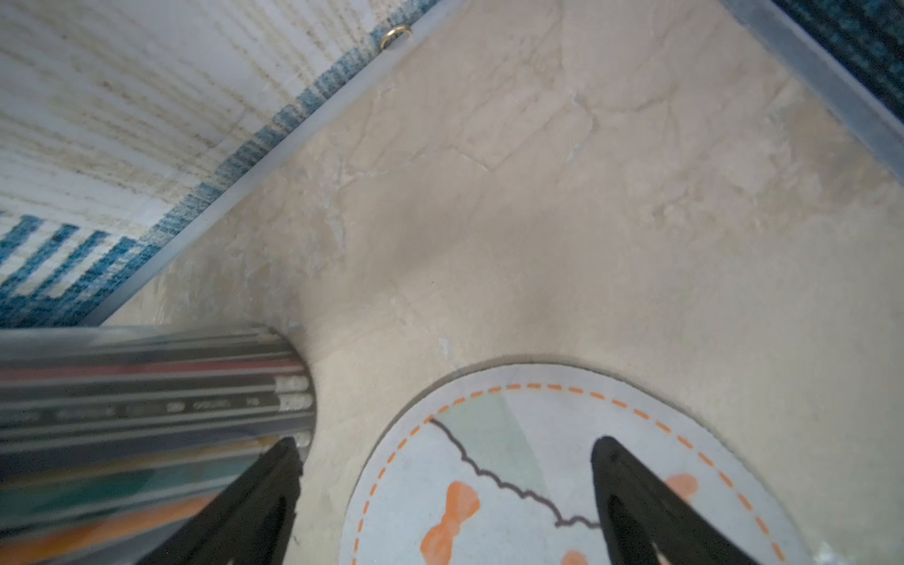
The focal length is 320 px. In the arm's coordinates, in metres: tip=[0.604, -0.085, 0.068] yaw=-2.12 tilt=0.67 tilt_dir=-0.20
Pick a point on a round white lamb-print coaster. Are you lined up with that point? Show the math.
Round white lamb-print coaster: at (475, 487)
Going straight down, the gripper lands at: (475, 421)
Offset right in the picture ≈ 0.000 m
Offset up in the picture ≈ -0.026 m
Picture right, in the arm's axes = (cos(yaw), sin(yaw)) = (cos(-2.12), sin(-2.12)) = (-0.522, -0.853)
Picture up, in the arm's axes = (-sin(yaw), cos(yaw)) = (0.853, -0.522)
Move = offset right × picture right + offset up × picture up = 0.000 × (-0.522, -0.853) + (-0.026) × (0.853, -0.522) = (-0.022, 0.014) m
Target = tip + move = (0.604, -0.085) + (-0.022, 0.014) = (0.582, -0.071) m
Distance to move = √((-0.022)² + 0.014²) = 0.026 m
Lined up (within 0.02 m)? 0.026 ≥ 0.02, so no
